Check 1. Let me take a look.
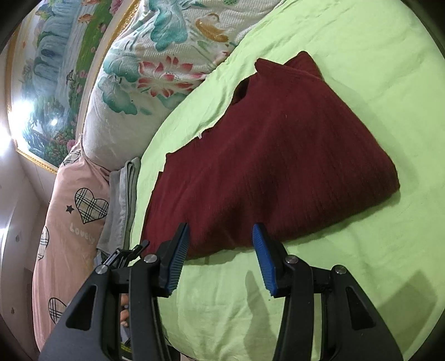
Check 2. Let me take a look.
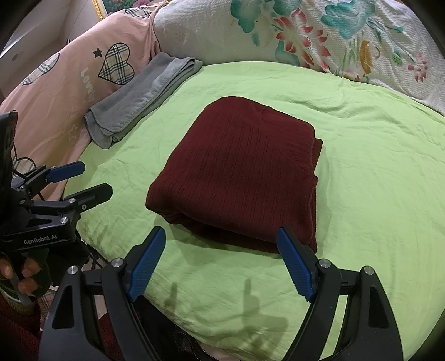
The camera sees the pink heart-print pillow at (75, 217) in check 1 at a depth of 56 centimetres.
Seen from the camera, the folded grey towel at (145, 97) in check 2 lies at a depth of 49 centimetres.
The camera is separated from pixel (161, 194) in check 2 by 18 centimetres.
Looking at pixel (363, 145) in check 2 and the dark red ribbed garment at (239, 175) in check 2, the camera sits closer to the dark red ribbed garment at (239, 175) in check 2.
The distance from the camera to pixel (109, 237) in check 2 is 26 centimetres.
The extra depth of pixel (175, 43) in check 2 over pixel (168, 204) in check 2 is 36 centimetres.
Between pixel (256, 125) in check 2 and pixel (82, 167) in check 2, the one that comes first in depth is pixel (82, 167) in check 2.
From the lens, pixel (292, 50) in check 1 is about 21 centimetres away.
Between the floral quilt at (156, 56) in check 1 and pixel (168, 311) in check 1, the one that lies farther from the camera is the floral quilt at (156, 56) in check 1.
